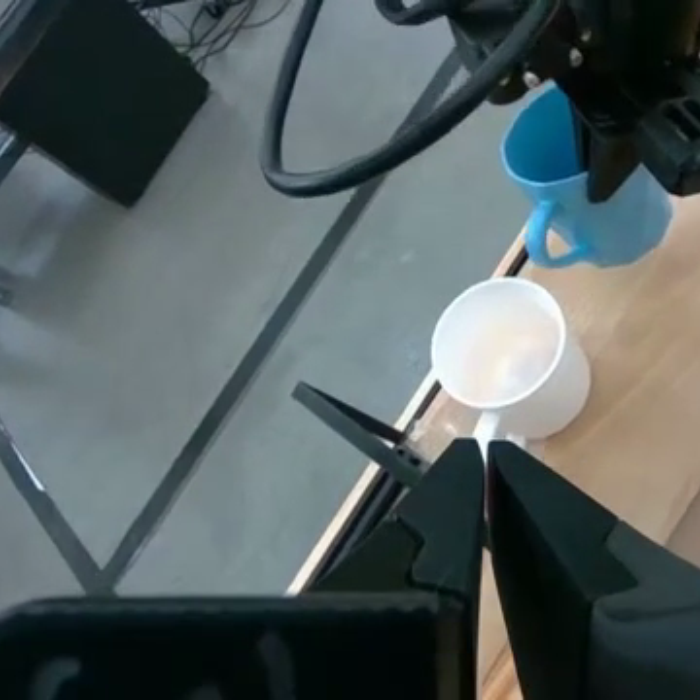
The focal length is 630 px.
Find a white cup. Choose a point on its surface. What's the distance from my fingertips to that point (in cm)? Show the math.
Where the fingertips would meet: pixel (483, 466), depth ≈ 11.0 cm
White cup: pixel (508, 356), depth ≈ 38.0 cm
Ahead = object depth − fingertip depth = 38.0 − 11.0 = 27.0 cm
Right of the fingertips ≈ 4.0 cm
Down from the fingertips ≈ -1.8 cm
Straight-line distance = √(ahead² + right² + down²) = √(27.0² + 4.0² + (-1.8)²) = 27.4 cm
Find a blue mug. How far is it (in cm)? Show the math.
Pixel: (611, 230)
Edges: (505, 138), (637, 258)
Size in pixels = √((637 − 505)² + (258 − 138)²) = 178 px
True size ≈ 11.5 cm
Depth = focal length × true size ÷ size in pixels = 630 × 11.5 ÷ 178 = 40.7 cm
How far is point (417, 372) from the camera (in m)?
1.56
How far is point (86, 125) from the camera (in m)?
2.26
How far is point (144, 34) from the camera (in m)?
2.26
